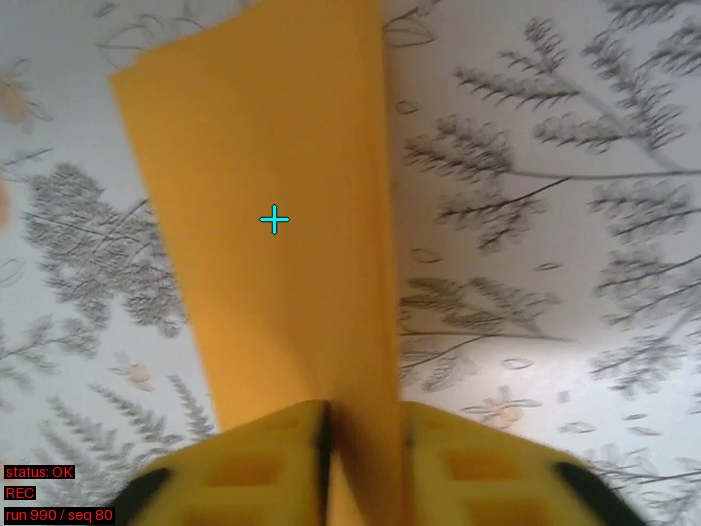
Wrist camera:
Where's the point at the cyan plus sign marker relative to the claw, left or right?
left
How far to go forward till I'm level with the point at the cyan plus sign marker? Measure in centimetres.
4.5 centimeters
